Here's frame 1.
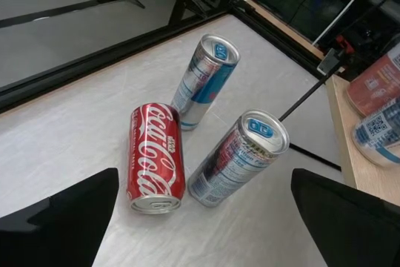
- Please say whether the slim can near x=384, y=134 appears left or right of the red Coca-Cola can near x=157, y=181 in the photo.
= right
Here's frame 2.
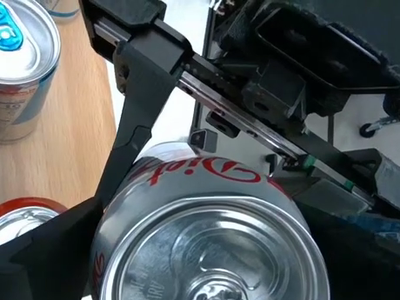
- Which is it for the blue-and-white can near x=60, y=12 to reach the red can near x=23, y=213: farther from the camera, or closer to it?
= closer
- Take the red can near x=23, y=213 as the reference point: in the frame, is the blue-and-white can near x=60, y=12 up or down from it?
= up
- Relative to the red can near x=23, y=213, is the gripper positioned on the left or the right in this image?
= right
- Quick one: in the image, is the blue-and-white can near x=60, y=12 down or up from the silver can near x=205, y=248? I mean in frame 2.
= up
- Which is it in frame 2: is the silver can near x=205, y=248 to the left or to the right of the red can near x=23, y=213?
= right
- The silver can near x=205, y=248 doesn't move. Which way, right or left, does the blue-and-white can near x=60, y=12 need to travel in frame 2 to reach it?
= right
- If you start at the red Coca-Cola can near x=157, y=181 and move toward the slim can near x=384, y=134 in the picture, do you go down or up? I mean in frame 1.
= up
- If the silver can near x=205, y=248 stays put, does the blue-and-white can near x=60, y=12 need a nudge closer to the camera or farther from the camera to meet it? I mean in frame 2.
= closer
